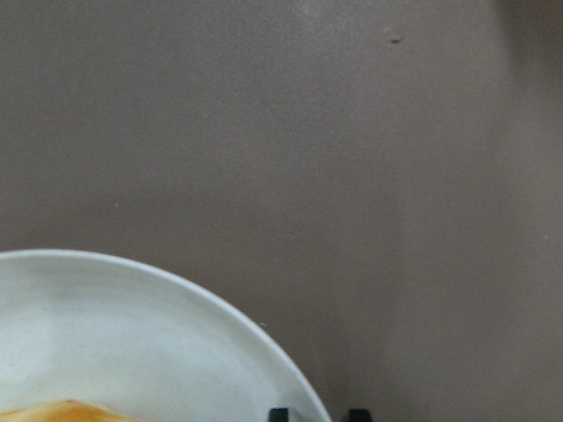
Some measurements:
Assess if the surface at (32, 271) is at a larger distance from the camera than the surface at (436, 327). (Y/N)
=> N.
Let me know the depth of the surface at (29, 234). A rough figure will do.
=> 15 cm.
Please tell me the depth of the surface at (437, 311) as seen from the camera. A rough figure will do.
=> 15 cm.
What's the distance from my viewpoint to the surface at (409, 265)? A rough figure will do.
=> 15 cm.
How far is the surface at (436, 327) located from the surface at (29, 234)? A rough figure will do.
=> 15 cm.
